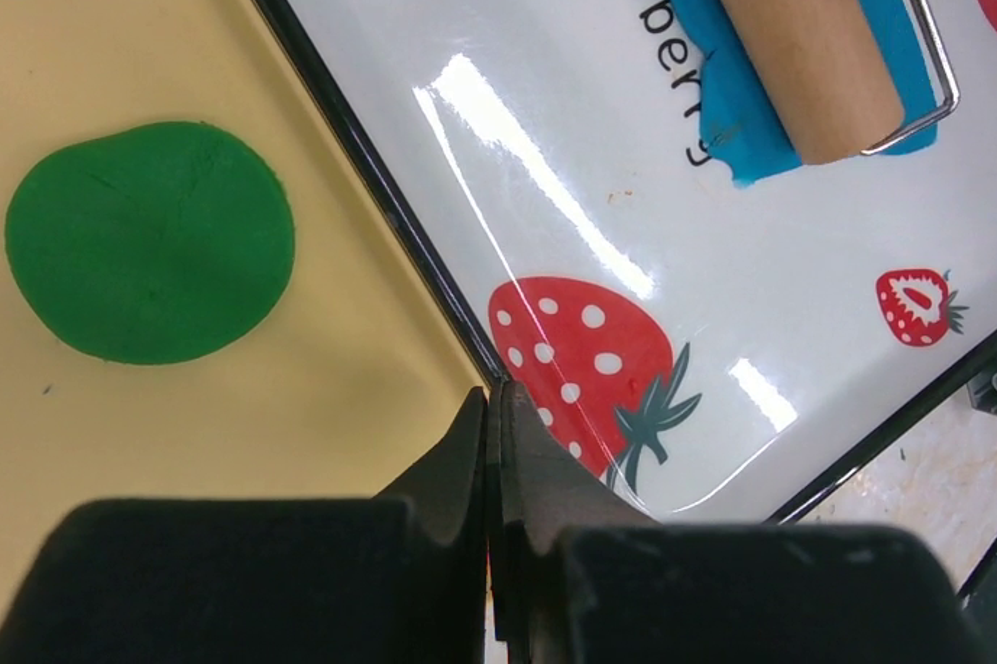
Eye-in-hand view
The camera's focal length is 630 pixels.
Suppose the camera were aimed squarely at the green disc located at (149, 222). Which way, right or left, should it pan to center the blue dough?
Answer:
right
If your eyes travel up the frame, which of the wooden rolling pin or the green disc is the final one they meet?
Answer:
the wooden rolling pin
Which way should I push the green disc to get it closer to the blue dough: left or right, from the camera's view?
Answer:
right
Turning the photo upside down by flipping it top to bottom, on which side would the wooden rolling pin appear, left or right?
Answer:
right
